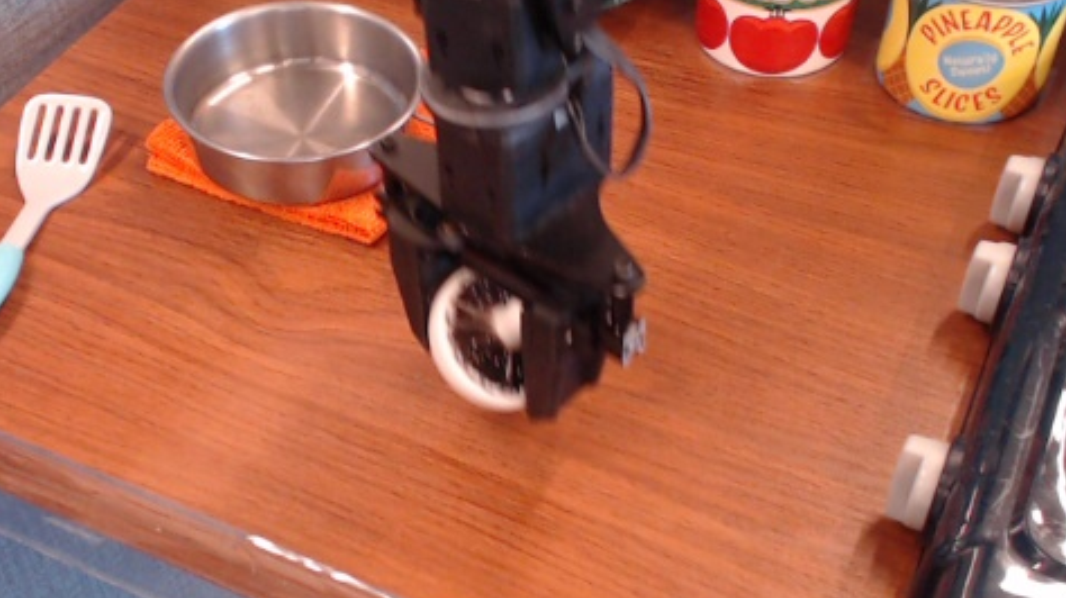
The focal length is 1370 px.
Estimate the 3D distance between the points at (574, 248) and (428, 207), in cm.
6.1
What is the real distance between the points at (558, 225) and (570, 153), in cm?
2.1
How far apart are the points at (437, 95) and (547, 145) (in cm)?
3.6
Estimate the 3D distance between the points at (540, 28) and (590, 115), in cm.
4.4
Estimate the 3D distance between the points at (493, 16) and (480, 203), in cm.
6.4
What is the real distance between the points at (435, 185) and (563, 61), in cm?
5.9
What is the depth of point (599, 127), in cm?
39.1
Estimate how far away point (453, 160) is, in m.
0.38
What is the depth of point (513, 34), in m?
0.34
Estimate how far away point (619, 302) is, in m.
0.38
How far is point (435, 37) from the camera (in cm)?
34.9
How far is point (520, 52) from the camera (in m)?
0.34
